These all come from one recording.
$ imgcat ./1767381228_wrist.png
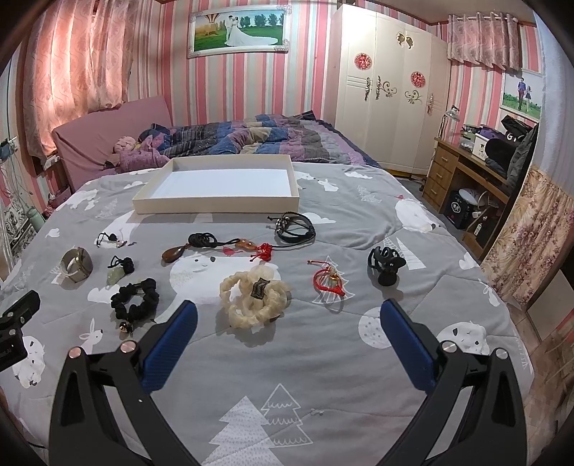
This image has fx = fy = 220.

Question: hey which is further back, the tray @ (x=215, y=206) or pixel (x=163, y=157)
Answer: Pixel (x=163, y=157).

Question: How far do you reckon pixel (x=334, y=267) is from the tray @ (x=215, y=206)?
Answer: 22.6 centimeters.

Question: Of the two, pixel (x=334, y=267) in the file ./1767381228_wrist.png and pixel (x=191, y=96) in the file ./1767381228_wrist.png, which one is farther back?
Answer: Pixel (x=191, y=96) in the file ./1767381228_wrist.png.

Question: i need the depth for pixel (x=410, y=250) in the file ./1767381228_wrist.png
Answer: 33.5 centimeters.

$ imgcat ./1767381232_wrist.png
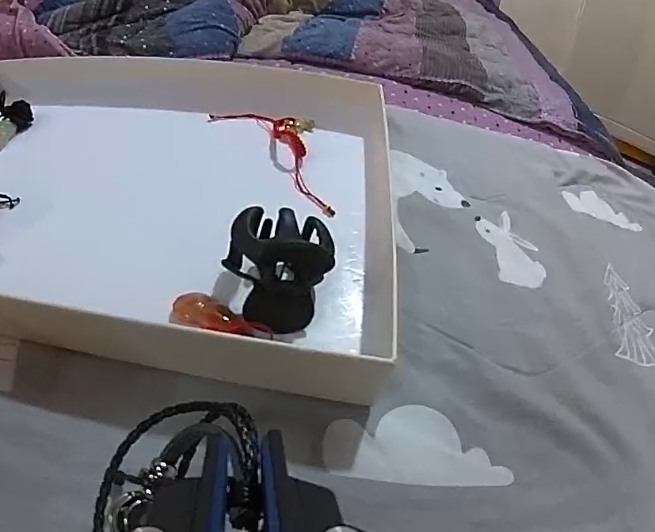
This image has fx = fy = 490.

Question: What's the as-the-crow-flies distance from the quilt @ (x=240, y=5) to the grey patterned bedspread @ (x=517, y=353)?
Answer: 111.6 centimeters.

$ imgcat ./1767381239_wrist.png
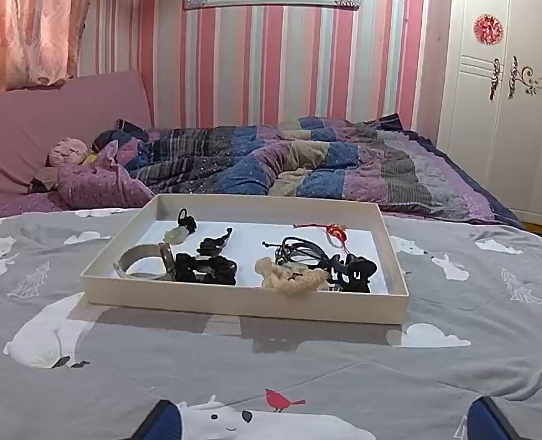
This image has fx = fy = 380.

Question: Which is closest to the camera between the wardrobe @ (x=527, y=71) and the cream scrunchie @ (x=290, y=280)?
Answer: The cream scrunchie.

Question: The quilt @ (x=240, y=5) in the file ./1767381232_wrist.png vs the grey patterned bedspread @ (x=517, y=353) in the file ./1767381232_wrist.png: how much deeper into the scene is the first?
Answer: 83.6 centimeters.

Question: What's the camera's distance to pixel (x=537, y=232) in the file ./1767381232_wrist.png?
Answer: 29.8 centimeters.

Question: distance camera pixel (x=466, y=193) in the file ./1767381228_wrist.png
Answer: 167.7 centimeters.

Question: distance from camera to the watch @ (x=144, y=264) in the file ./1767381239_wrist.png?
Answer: 44.3 centimeters.

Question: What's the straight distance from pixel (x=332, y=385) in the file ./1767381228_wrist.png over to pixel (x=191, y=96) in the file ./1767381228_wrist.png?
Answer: 330.3 centimeters.

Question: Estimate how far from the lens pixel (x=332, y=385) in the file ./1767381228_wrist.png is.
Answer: 17.1 centimeters.

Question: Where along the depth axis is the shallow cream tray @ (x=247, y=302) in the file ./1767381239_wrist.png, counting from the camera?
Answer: 34.5 centimeters.

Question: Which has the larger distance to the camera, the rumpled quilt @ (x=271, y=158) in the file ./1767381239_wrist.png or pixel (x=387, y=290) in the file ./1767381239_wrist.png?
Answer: The rumpled quilt @ (x=271, y=158) in the file ./1767381239_wrist.png.

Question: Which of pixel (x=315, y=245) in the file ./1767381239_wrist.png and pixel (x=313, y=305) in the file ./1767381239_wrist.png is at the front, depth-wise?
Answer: Pixel (x=313, y=305) in the file ./1767381239_wrist.png.

